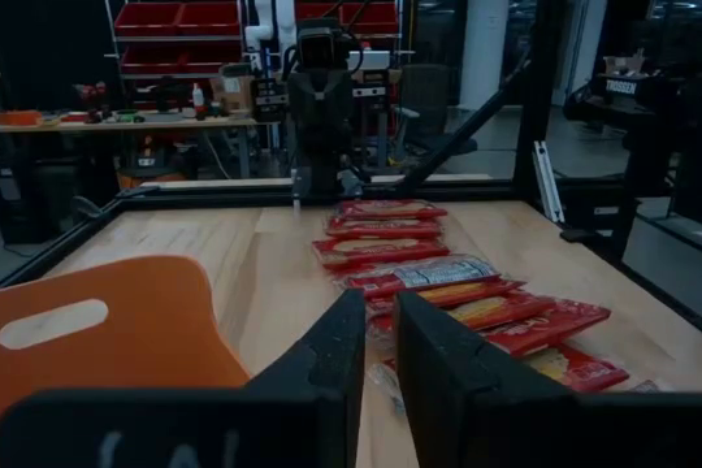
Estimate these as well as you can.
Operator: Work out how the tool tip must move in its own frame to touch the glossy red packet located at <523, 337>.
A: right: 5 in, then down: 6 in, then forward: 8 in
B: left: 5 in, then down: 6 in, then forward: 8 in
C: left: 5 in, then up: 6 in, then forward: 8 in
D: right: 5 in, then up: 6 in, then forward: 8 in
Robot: A
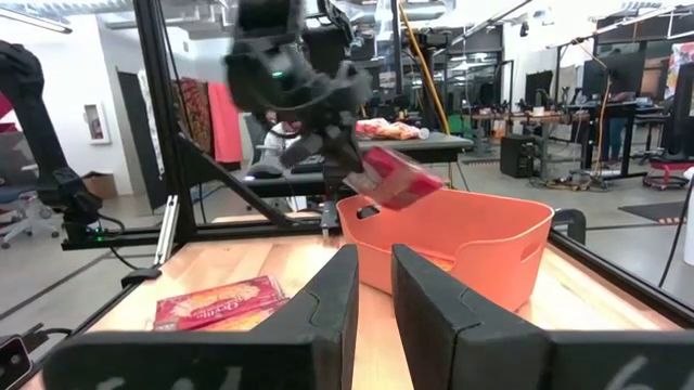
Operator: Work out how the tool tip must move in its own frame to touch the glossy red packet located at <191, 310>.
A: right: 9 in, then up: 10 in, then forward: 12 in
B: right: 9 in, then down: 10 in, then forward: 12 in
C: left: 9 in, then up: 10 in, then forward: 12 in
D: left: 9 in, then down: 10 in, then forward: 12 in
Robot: D
